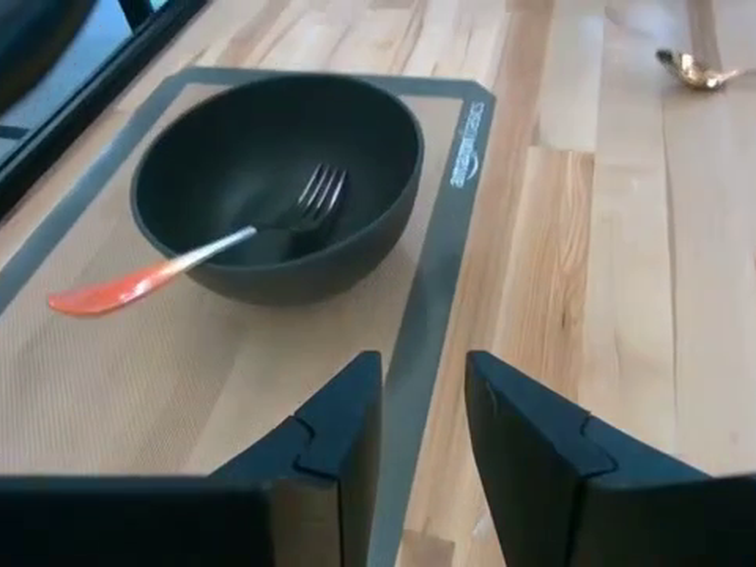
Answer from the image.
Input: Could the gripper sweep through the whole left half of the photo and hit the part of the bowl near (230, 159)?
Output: Yes
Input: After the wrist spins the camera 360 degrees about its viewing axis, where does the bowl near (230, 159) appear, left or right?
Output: Left
